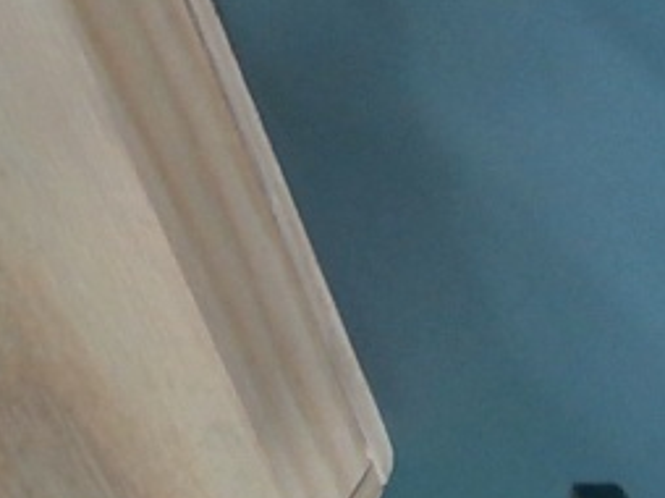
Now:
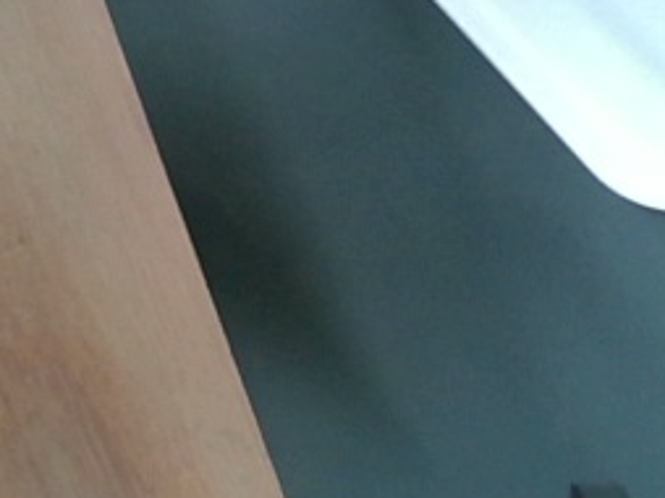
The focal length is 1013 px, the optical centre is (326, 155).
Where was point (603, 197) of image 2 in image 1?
out of view
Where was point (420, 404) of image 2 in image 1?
[593, 323]
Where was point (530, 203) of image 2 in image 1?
out of view
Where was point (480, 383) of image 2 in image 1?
out of view
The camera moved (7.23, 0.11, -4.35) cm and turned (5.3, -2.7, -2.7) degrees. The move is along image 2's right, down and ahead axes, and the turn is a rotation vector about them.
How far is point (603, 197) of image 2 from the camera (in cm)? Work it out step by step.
Match in image 1: out of view, so can't triangulate
Depth: about 33.3 cm
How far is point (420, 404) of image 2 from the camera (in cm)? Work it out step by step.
Match in image 1: (593, 323)
Lens distortion: small
With the camera's turn undone = (593, 323) rotated by (-5.3, 2.7, 2.7) degrees = (640, 438)
Parallax in x = 640 - 420 = 220 px
Pixels from centre = 640 - 326 = 314 px
Depth = (focal length * move right - pixels from centre * move ahead) / parallax = (1013 * 7.23 - 314 * (-4.35)) / 220 = (7323.99 - (-1365.9)) / 220 = 8689.89 / 220 = 39.5 cm
